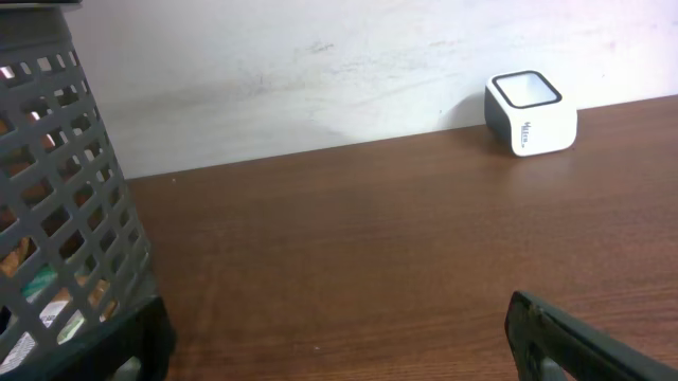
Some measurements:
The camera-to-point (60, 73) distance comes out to 24.9 centimetres.
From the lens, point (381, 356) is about 26.5 centimetres away.
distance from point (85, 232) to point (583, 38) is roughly 68.8 centimetres
